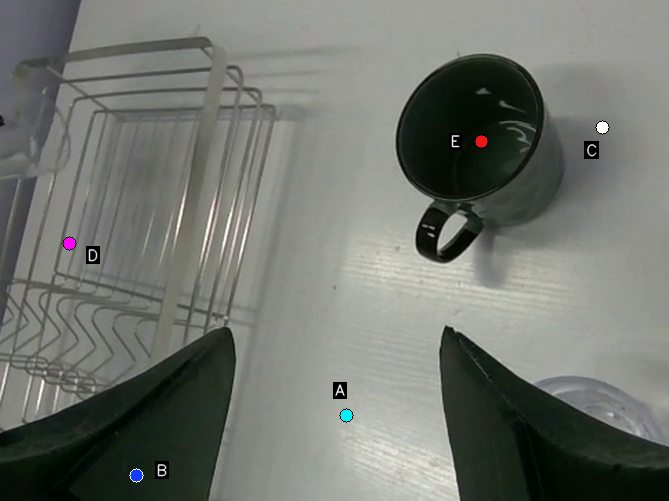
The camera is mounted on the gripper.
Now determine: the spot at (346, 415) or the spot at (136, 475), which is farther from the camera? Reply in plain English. The spot at (346, 415) sits farther back.
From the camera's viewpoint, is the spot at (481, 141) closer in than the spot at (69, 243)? Yes.
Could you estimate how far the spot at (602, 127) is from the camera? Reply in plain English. The camera is 0.360 m from the spot at (602, 127).
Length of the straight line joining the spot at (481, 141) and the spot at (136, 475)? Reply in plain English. My estimate is 0.366 m.
